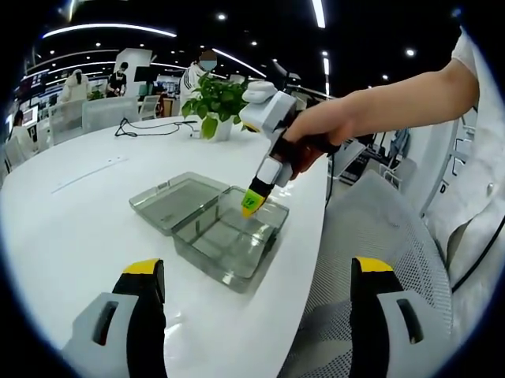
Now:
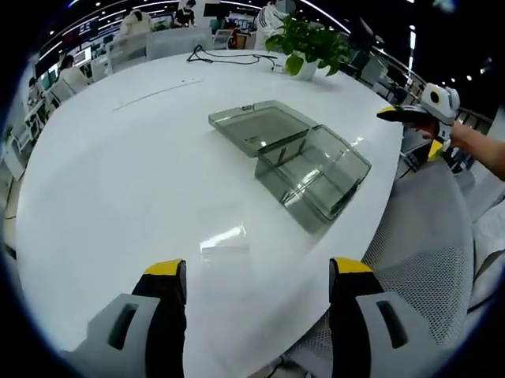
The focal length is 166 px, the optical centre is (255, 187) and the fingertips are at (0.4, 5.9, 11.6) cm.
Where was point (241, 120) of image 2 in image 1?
[159, 199]
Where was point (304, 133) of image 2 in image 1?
[214, 200]
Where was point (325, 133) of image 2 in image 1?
[237, 193]
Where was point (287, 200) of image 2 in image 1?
[209, 270]
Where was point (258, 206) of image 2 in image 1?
[185, 280]
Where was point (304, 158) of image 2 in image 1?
[223, 223]
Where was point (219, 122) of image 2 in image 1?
[137, 206]
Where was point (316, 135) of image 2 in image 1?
[228, 197]
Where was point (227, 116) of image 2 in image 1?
[144, 198]
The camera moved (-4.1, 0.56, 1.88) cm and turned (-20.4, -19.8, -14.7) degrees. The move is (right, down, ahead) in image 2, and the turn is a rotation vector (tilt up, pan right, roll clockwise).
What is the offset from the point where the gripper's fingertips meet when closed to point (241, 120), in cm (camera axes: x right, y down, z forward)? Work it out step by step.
In image 1: (159, 199)
Lens distortion: too large to triangulate
Depth by eye ≈ 25.8 cm
Right of the camera ≈ -2.3 cm
Down from the camera ≈ -11.1 cm
Offset = (right, down, depth) - fingertips = (-2.3, -11.1, 25.8) - (0.4, 5.9, 11.6) = (-2.7, -17.0, 14.2) cm
Between the fingers? no
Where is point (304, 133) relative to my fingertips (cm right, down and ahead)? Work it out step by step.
In image 1: (214, 200)
Lens distortion: too large to triangulate
Depth by eye ≈ 24.3 cm
Right of the camera ≈ 7.6 cm
Down from the camera ≈ -8.5 cm
Offset = (right, down, depth) - fingertips = (7.6, -8.5, 24.3) - (0.4, 5.9, 11.6) = (7.2, -14.4, 12.7) cm
Between the fingers? no
